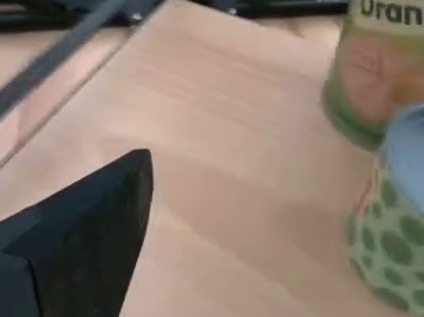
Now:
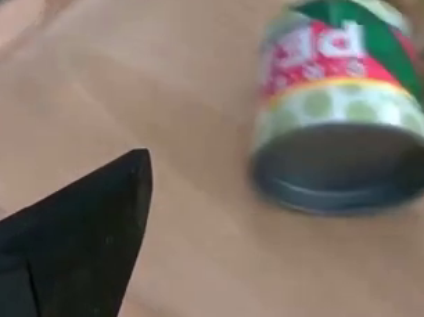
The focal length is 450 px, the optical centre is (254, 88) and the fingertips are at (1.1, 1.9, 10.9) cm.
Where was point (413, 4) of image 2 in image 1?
[415, 65]
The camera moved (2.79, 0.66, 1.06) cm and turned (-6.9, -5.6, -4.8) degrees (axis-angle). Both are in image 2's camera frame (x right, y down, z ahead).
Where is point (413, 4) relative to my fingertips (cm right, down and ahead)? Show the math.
In image 1: (415, 65)
Lens distortion: small
With the camera's turn undone = (415, 65) rotated by (6.9, 5.6, 4.8) degrees = (473, 24)
Disparity in x = 473 − 413 = 60 px
Pixels from centre = 473 − 254 = 219 px
Depth = (focal length × move right − pixels from centre × move ahead) ÷ disparity = (450 × 2.79 − 219 × 1.06) ÷ 60 = (1255.5 − 232.14) ÷ 60 = 1023.36 ÷ 60 = 17.1 cm
Right of the camera = (x − centre x) × depth ÷ focal length = (413 − 254) × 17.1 ÷ 450 = 6.0 cm
Down from the camera = (y − centre y) × depth ÷ focal length = (4 − 88) × 17.1 ÷ 450 = -3.2 cm
From the fingertips = (right, down, depth) − fingertips = (6.0, -3.2, 17.1) − (1.1, 1.9, 10.9) = (4.9, -5.1, 6.2) cm
Between the fingers? no
